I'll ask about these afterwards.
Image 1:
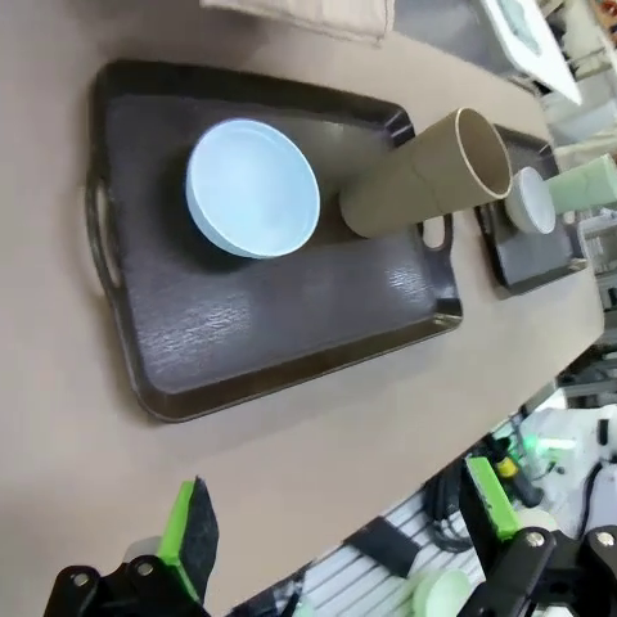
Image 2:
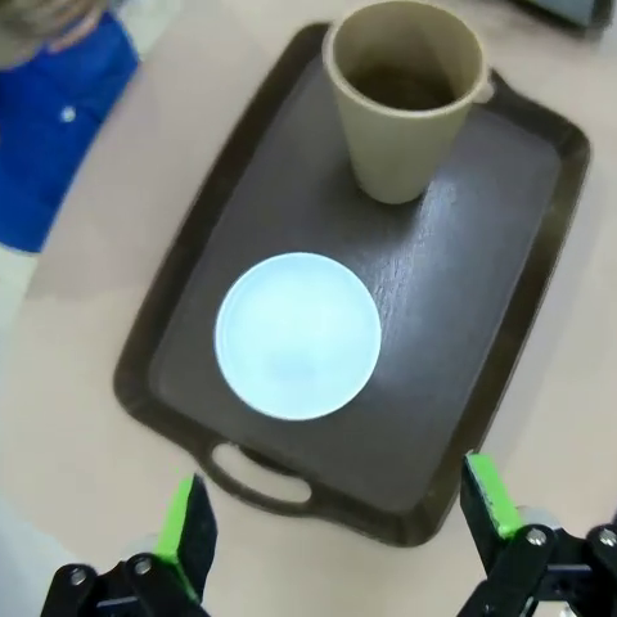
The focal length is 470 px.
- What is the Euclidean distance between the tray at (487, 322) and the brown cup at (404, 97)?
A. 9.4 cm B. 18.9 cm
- B
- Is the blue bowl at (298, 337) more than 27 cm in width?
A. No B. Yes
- A
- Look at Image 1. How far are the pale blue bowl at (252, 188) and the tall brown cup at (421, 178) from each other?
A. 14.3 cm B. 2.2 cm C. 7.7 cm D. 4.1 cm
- A
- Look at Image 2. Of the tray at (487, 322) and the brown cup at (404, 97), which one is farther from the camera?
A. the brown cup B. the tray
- B
